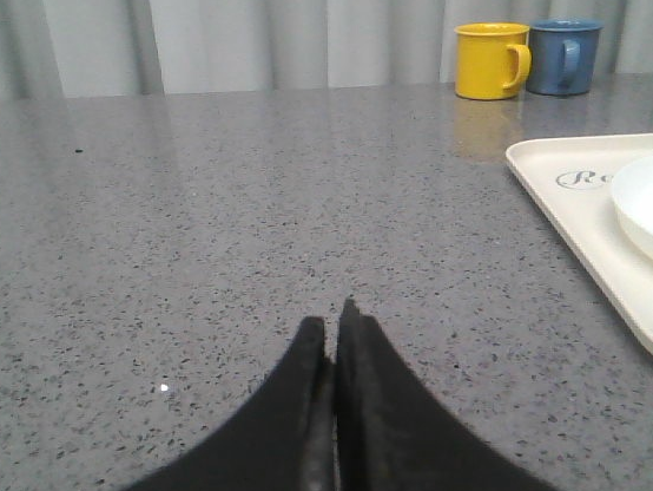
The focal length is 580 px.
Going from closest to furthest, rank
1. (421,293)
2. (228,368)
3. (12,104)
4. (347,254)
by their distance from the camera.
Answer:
(228,368) → (421,293) → (347,254) → (12,104)

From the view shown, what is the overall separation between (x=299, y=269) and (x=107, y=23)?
50.2 cm

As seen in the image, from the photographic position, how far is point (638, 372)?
21.9cm

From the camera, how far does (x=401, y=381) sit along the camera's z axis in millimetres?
91

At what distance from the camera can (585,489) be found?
175 millimetres

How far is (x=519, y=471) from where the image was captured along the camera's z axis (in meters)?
0.067

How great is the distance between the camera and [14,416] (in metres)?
0.219

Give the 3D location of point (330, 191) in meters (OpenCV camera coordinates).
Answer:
(0.003, -0.037, 0.395)

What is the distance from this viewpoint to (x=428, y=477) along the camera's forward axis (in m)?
0.064

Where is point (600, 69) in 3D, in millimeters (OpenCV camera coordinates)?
(333, -214, 691)

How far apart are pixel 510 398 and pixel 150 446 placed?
127mm

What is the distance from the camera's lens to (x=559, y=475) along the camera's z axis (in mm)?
180

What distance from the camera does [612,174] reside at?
390 millimetres

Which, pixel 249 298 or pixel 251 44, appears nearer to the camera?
pixel 249 298

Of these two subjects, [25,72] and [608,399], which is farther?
[25,72]

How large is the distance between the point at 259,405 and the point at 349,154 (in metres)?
0.397

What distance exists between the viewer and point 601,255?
0.294 m

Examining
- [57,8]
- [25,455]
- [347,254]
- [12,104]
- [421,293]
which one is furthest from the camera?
[12,104]

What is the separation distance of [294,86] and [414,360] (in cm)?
53.3

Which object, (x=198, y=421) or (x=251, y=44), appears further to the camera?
(x=251, y=44)

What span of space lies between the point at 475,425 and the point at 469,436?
135mm

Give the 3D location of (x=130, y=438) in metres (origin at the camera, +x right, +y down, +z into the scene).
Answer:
(-0.067, 0.066, 0.205)
